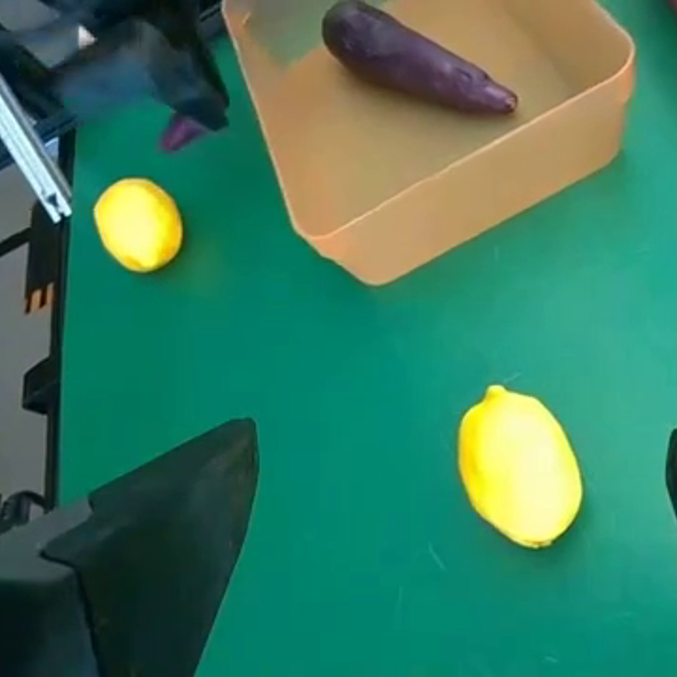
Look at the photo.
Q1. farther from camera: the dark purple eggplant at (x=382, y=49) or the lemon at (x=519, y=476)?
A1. the dark purple eggplant

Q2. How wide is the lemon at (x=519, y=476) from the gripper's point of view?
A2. ~6.2 cm

